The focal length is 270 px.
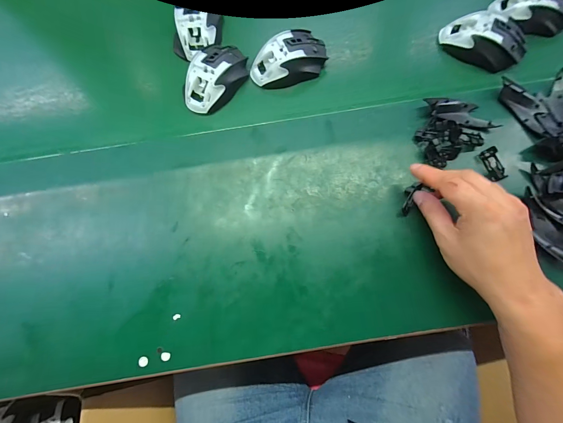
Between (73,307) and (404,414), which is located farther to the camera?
(404,414)

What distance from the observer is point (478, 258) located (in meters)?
0.265

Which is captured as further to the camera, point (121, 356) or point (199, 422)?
point (199, 422)

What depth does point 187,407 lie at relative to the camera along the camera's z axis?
1.392ft

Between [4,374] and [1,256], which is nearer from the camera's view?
[4,374]

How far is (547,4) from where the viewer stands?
38.1cm

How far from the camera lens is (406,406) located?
0.389 m

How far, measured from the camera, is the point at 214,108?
1.300 ft

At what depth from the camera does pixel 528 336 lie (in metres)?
0.250

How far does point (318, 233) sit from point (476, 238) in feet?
0.539

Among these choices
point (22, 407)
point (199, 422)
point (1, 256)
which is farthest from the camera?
point (22, 407)

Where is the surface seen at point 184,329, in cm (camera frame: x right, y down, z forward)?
(-11.6, 14.2, 32.6)

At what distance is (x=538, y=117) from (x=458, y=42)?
148 millimetres

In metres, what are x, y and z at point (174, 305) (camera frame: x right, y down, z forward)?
(-0.131, 0.116, 0.334)

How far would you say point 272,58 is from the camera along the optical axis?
38.7cm

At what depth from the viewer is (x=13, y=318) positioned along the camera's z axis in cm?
33.0

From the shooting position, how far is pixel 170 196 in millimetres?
362

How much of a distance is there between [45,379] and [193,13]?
51.6cm

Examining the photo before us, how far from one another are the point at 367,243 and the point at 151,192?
29.0cm

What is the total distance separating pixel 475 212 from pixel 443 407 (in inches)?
11.92

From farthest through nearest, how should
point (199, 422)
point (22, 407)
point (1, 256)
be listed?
point (22, 407) > point (199, 422) > point (1, 256)

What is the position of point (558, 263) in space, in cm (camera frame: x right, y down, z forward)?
(32.7, 6.1, 32.1)

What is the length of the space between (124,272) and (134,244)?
36 mm
